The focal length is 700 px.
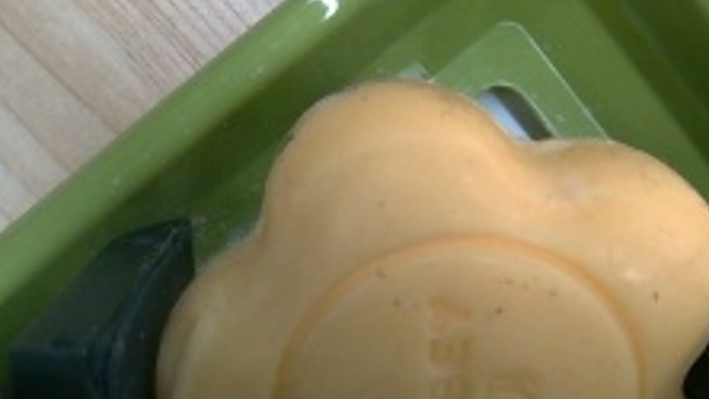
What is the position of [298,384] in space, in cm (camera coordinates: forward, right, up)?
(6.6, -0.5, -1.8)

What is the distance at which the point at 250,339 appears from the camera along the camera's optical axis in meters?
0.07

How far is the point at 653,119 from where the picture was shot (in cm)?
11.8

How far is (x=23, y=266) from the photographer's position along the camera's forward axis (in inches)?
3.73

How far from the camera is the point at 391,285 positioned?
63 mm

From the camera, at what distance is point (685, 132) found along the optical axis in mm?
117

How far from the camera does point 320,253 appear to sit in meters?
0.07

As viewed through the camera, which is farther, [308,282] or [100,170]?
[100,170]

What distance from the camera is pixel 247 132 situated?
0.11 metres

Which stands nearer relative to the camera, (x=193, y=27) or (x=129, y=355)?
(x=129, y=355)

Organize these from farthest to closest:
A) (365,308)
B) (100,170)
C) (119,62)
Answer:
(119,62), (100,170), (365,308)

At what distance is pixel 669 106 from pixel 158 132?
8.2cm

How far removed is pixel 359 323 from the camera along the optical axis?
64 millimetres

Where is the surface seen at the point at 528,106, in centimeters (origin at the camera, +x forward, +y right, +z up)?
(12.2, 3.1, 1.6)

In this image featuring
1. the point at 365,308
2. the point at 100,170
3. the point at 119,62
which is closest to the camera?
the point at 365,308

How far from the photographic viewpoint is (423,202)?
0.210ft

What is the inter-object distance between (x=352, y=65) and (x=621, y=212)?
56 millimetres

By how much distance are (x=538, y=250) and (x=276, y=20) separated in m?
0.05

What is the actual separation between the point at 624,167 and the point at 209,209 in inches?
2.31

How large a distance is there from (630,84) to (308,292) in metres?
0.08

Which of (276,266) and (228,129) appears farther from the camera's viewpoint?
(228,129)

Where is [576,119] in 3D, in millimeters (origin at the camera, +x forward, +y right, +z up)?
(122, 39, 14)

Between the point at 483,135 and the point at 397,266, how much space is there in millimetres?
16
